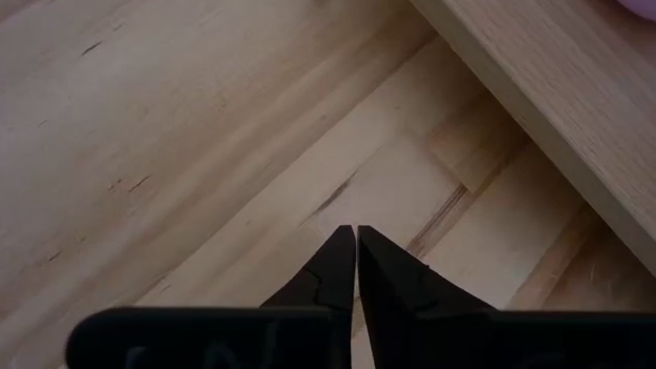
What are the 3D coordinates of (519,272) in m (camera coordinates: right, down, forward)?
(0.088, 0.041, 0.155)

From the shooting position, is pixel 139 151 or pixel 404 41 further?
pixel 404 41

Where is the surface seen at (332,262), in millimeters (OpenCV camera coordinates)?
(1, 18, 77)

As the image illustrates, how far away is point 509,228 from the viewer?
157 millimetres

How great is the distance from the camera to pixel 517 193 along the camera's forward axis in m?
0.161

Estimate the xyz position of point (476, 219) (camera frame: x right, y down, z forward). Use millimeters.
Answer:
(68, 16, 154)

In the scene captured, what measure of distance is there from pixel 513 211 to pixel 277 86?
0.122 m

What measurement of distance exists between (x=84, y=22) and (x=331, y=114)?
103 millimetres

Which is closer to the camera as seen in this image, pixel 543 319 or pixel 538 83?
pixel 543 319

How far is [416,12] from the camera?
0.164 metres

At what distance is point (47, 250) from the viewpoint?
0.118 meters

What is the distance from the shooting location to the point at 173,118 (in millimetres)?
134

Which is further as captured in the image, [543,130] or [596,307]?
[596,307]

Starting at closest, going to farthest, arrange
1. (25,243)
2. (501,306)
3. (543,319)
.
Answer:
(543,319)
(25,243)
(501,306)

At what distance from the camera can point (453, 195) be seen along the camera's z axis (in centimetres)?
15.3

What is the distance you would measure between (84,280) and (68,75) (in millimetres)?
77

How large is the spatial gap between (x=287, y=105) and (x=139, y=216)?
0.072 meters

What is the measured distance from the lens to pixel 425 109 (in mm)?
157

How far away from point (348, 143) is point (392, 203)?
0.105ft

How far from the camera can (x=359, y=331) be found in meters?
0.136

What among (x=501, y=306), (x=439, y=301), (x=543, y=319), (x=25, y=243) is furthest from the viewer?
(x=501, y=306)

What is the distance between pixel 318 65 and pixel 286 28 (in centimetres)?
2.1

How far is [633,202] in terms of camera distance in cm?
12.1
